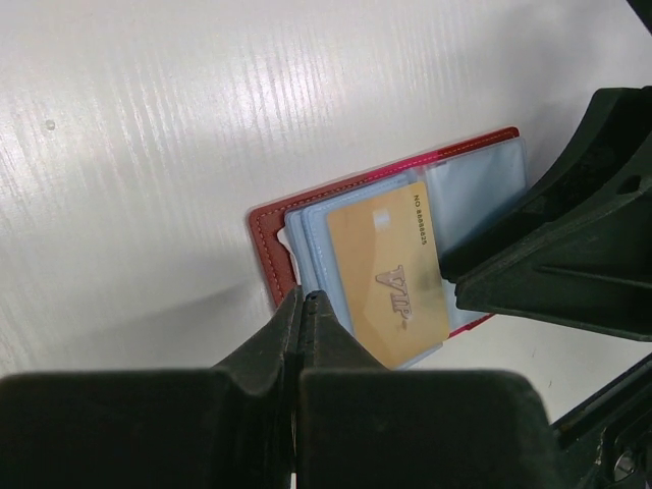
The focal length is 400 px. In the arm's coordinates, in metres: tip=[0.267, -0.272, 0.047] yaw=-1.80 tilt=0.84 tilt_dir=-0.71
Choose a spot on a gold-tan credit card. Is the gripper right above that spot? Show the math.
Gold-tan credit card: pixel (385, 273)
Going straight down, the gripper lands at: (282, 283)
Gap right in the picture ≈ 0.046 m
Gap up in the picture ≈ 0.001 m
Picture right, in the arm's axes = (cos(yaw), sin(yaw)) = (cos(-1.80), sin(-1.80)) = (-0.227, -0.974)
Picture up, in the arm's axes = (-sin(yaw), cos(yaw)) = (0.974, -0.227)
Move = gap right * picture right + gap up * picture up = 0.046 * (-0.227, -0.974) + 0.001 * (0.974, -0.227) = (-0.009, -0.045) m
Goal = tip + move = (0.267, -0.272) + (-0.009, -0.045) = (0.258, -0.317) m
Distance to move = sqrt((-0.009)^2 + (-0.045)^2) = 0.046 m
Lined up (within 0.02 m)? 0.046 >= 0.02, so no
